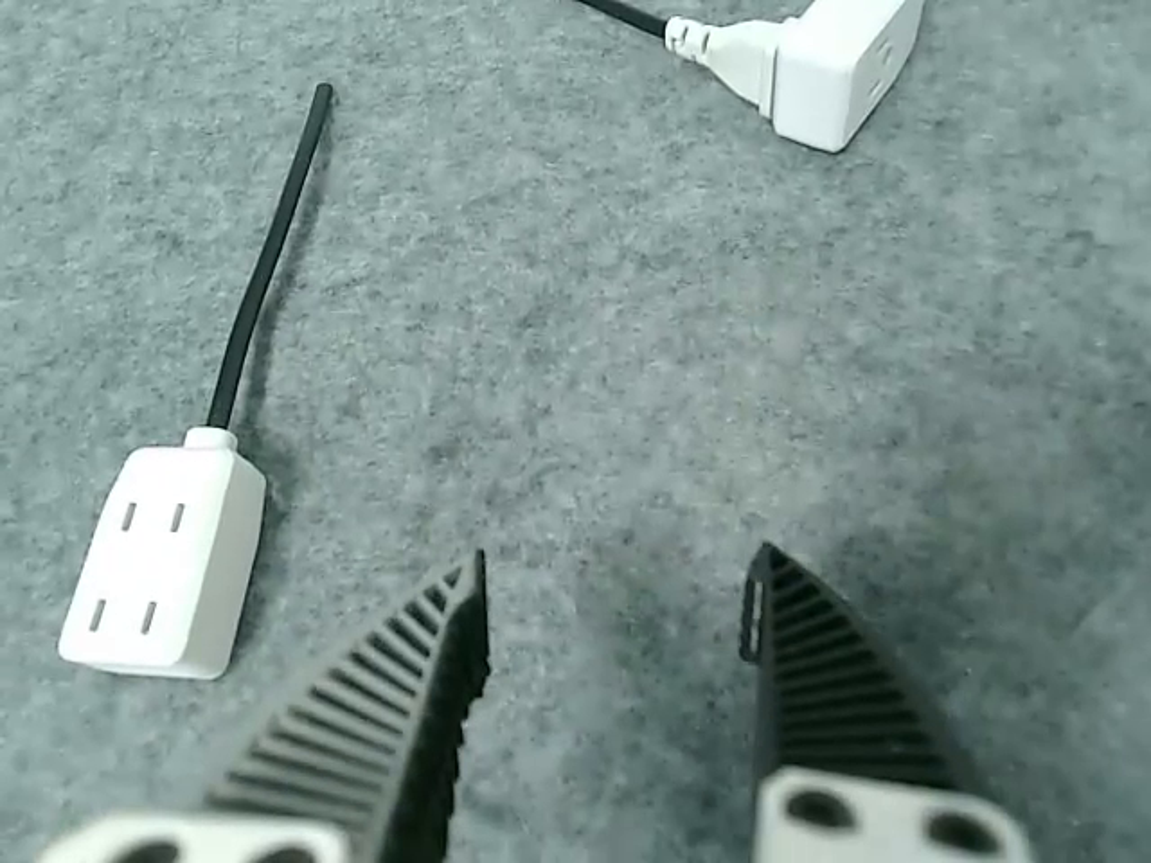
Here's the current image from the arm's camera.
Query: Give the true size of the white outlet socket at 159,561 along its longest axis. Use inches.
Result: Maybe 2.0in.
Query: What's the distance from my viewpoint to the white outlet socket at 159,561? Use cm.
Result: It's 15.9cm away.
